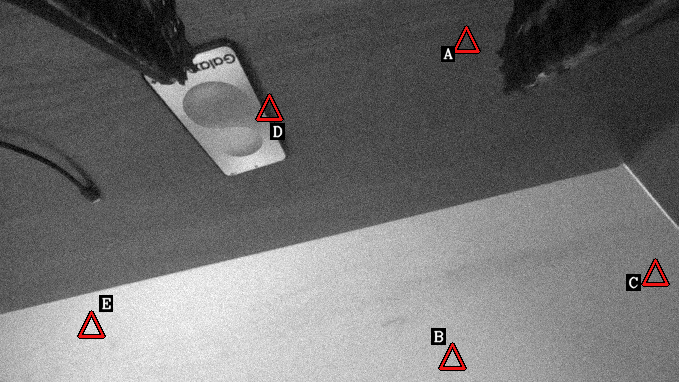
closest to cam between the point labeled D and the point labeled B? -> The point labeled D
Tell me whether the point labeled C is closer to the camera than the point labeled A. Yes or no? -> No
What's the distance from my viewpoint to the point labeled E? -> 22.6 inches
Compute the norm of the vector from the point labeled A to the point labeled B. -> 17.6 inches
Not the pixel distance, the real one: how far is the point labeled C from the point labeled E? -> 37.4 inches
